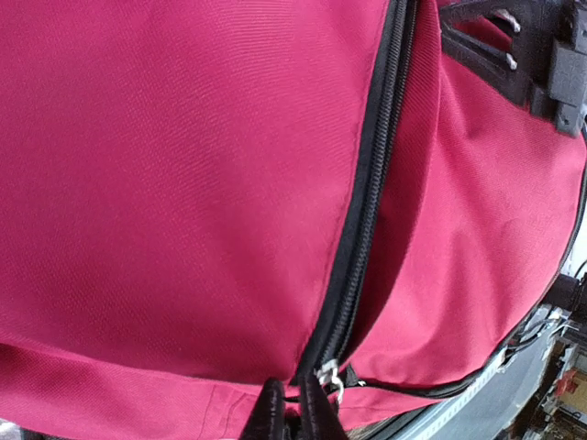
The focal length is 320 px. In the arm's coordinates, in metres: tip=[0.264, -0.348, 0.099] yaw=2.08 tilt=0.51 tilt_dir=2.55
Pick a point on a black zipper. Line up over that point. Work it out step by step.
Black zipper: at (367, 202)
Where the gripper would land: (264, 351)
Gap right in the image ~ 0.047 m
Gap up in the image ~ 0.054 m
Image right, in the arm's axes = (cos(yaw), sin(yaw)) = (cos(2.08), sin(2.08)) = (-0.487, 0.873)
Image up, in the arm's axes = (-sin(yaw), cos(yaw)) = (-0.873, -0.487)
Move = gap right * image right + gap up * image up = 0.047 * (-0.487, 0.873) + 0.054 * (-0.873, -0.487) = (-0.070, 0.015) m
Goal = tip + move = (0.264, -0.348) + (-0.070, 0.015) = (0.194, -0.333) m
Length of the move = sqrt((-0.070)**2 + 0.015**2) = 0.072 m
Already lined up (within 0.02 m)? 0.072 >= 0.02, so no
